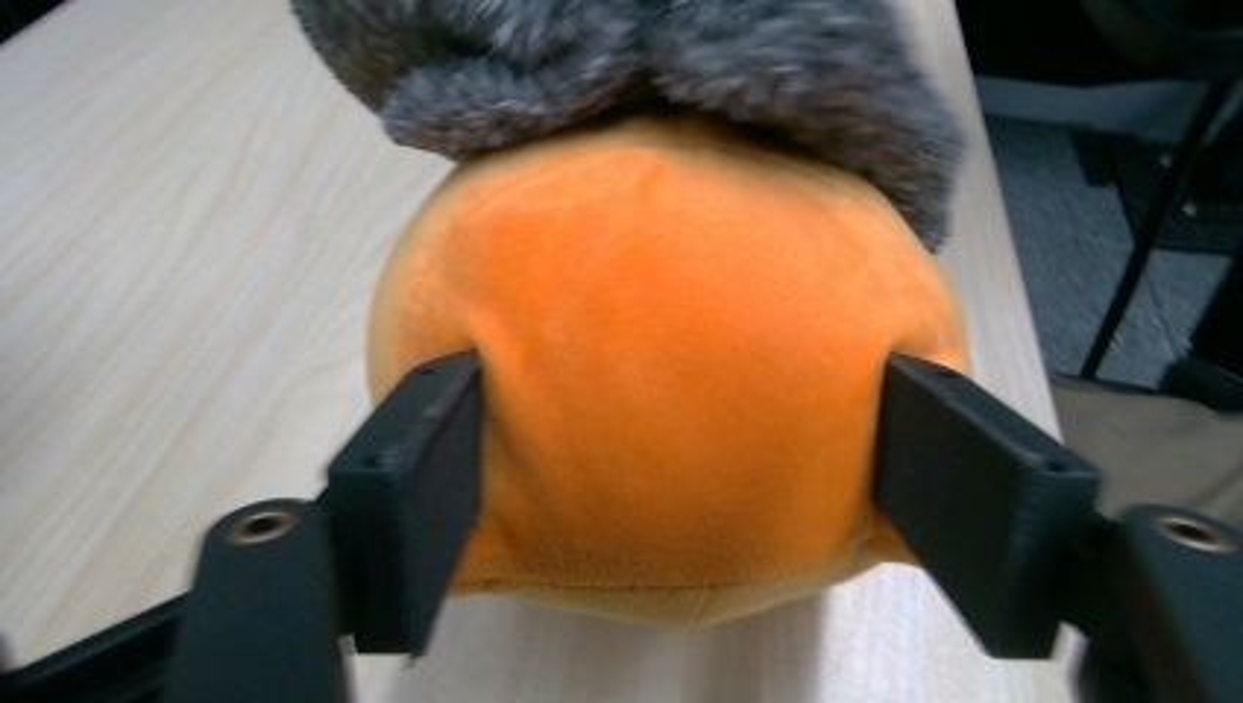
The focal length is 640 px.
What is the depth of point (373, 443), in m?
0.067
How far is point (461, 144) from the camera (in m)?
0.101
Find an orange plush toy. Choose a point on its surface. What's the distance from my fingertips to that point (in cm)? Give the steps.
Where the fingertips would meet: at (675, 394), depth ≈ 11.4 cm
Orange plush toy: at (675, 232), depth ≈ 8.6 cm
Forward = object depth - fingertip depth = 8.6 - 11.4 = -2.8 cm
Right of the fingertips ≈ -0.2 cm
Down from the fingertips ≈ -2.4 cm
Straight-line distance = √(forward² + right² + down²) = √((-2.8)² + (-0.2)² + (-2.4)²) = 3.7 cm
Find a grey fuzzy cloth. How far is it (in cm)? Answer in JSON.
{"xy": [482, 74], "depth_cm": 10.6}
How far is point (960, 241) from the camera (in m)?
0.249
